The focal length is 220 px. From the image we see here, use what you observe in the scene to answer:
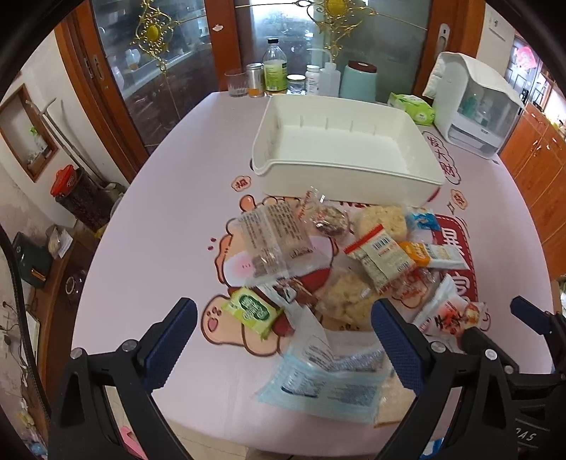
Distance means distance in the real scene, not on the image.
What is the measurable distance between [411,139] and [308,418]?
52.7cm

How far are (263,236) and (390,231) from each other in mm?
185

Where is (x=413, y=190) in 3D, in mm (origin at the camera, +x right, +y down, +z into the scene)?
(211, -79, 295)

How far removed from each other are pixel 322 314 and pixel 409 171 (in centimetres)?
34.6

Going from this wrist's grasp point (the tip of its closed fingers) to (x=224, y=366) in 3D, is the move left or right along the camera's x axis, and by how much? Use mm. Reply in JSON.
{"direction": "left", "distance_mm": 73}

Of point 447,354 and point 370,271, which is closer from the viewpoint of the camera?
point 447,354

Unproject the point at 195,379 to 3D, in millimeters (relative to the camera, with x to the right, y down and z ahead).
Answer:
(-112, 183, 227)

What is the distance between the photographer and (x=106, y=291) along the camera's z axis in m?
0.286

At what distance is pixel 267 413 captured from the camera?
206mm

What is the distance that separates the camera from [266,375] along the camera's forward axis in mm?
231

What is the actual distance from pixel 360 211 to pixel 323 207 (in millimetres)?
59

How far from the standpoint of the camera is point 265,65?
48.0cm

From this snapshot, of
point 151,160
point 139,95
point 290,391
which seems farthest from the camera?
point 139,95

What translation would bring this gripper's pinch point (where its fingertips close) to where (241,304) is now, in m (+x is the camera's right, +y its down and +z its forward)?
(-0.050, 0.045, 0.130)

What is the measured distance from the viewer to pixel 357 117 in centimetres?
42.3

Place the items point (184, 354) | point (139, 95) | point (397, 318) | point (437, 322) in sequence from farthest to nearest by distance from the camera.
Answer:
1. point (139, 95)
2. point (184, 354)
3. point (437, 322)
4. point (397, 318)

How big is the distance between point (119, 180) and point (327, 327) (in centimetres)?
150.8

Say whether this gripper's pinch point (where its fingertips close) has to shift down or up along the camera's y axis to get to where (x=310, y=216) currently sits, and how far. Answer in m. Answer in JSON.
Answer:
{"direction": "up", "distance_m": 0.068}

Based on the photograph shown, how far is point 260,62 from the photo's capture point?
1.780ft

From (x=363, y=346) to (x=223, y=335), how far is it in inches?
6.91

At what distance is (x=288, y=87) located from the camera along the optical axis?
55.5 centimetres

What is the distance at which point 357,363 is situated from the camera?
203 millimetres

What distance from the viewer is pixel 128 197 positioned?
39.0 cm

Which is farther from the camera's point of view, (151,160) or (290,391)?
(151,160)

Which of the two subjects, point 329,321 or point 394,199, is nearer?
point 329,321

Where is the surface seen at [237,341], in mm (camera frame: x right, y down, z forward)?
(-56, 130, 254)

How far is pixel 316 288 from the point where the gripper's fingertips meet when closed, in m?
0.165
